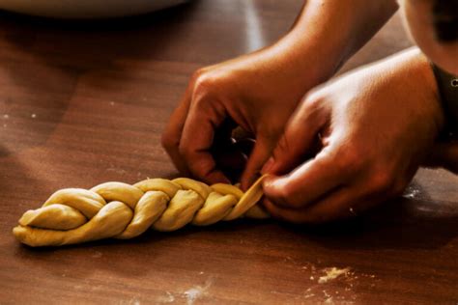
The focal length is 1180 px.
How far back from the lens is the braided dough at x=134, y=209? Give it in inches. 37.1 inches
Figure out the length of the braided dough at x=134, y=209. Give it in inches. 7.9 inches
How far should the jaws open to grab the braided dough at x=134, y=209? Give it in inches. 1.6 inches
